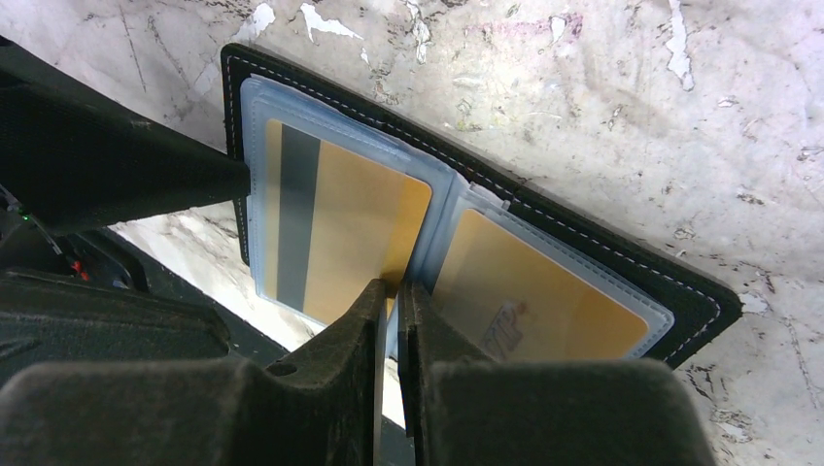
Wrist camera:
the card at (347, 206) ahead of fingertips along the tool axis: 1.3 centimeters
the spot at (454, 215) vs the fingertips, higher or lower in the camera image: higher
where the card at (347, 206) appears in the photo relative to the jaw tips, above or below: above
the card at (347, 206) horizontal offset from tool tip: 1.5 centimeters to the left
